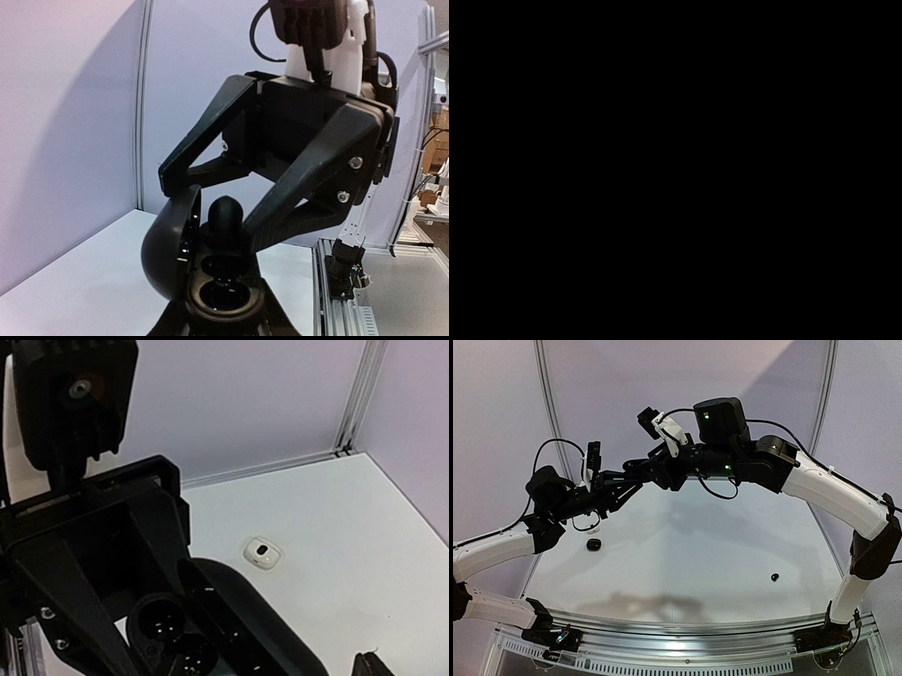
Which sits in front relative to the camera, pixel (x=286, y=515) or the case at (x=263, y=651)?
The case at (x=263, y=651)
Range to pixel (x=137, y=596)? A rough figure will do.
178 millimetres
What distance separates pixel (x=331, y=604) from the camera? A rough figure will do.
559 millimetres
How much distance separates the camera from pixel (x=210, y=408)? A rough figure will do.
678 millimetres
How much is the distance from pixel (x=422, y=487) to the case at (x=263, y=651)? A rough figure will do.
704 millimetres
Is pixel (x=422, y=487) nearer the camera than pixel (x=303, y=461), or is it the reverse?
Pixel (x=422, y=487)
